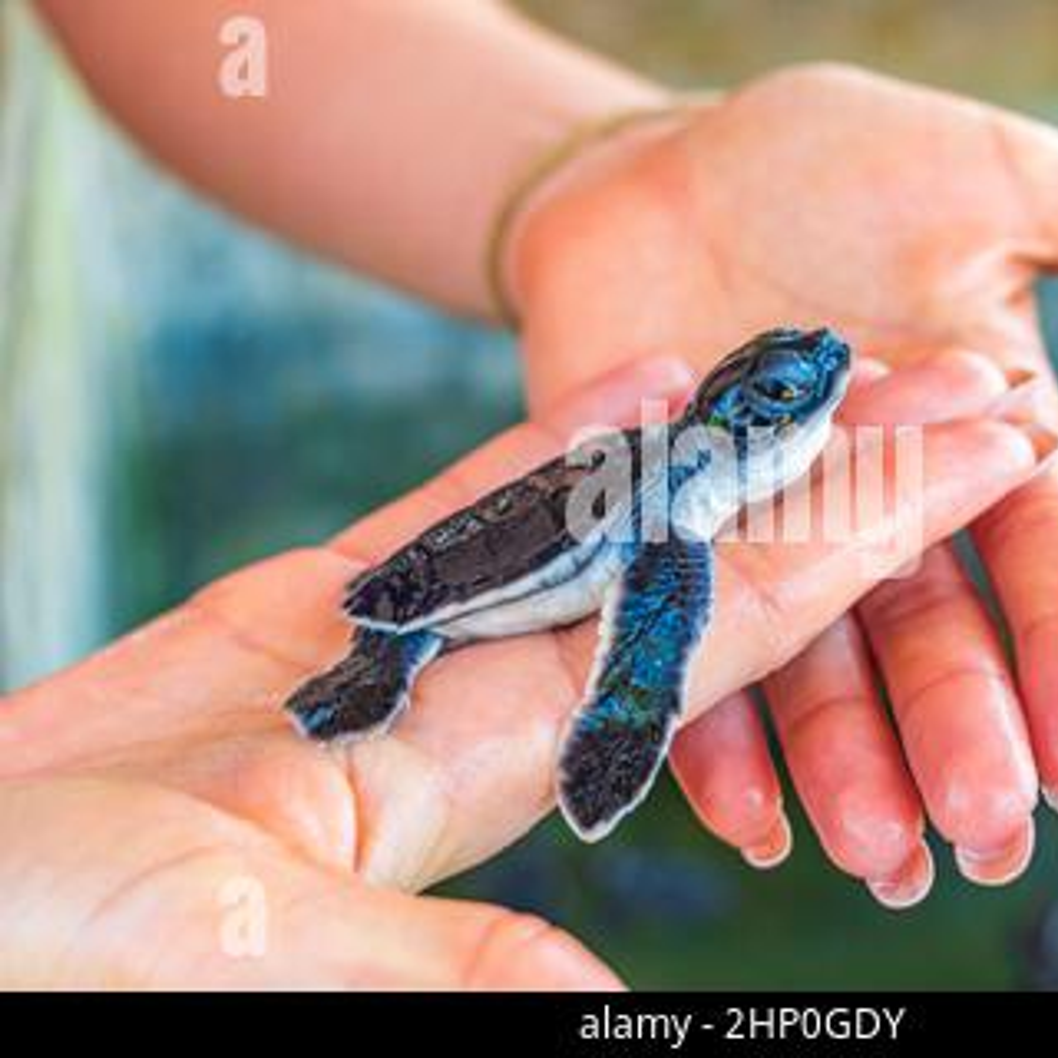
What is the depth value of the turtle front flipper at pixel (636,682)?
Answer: 35.4 cm
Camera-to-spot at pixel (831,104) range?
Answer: 46.8 cm
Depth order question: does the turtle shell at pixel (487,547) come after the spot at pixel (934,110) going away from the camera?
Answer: no
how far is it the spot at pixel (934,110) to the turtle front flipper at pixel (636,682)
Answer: 15.1 cm
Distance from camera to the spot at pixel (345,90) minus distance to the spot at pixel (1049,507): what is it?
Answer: 11.3 cm
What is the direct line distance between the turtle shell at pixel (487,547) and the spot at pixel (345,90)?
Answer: 16.0 cm
